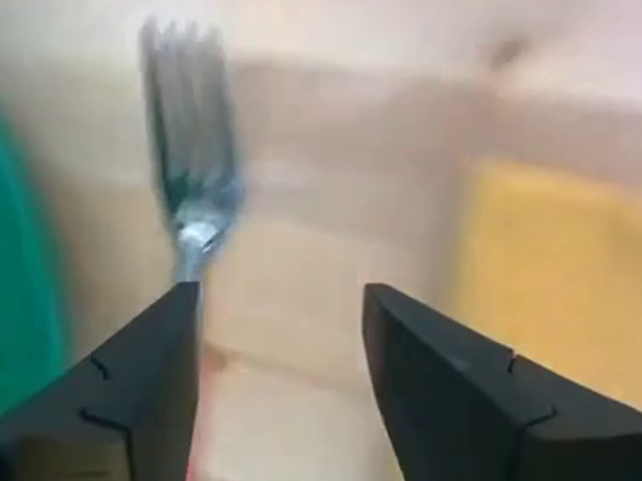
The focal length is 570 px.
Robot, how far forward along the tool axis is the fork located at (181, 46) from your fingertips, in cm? roughly 7.6 centimetres
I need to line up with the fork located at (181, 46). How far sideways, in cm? 2.9 centimetres left
